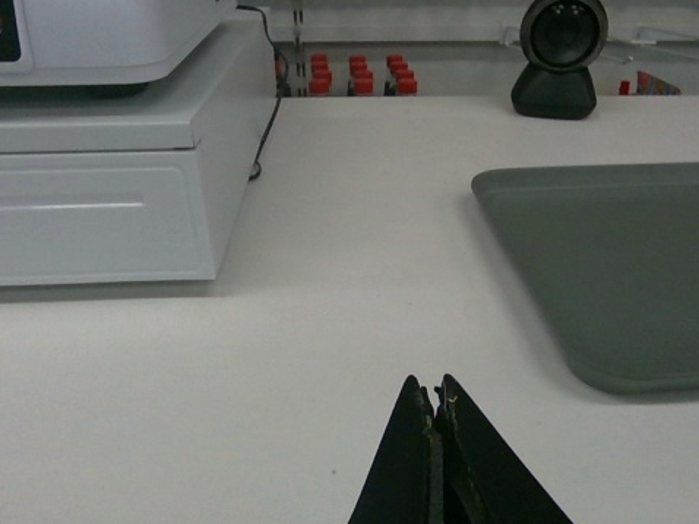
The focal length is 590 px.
1. How much farther away does the spot at pixel x=528, y=84 sit than the spot at pixel x=658, y=195 (inches)?
Roughly 7.6 inches
2. How far does the white register box at pixel x=53, y=150 lie from the point of view of this shot (inches)? Write "n/a" for anything that's not in the picture.
Roughly 12.1 inches
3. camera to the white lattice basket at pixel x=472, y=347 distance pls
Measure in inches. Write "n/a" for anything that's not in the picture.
n/a
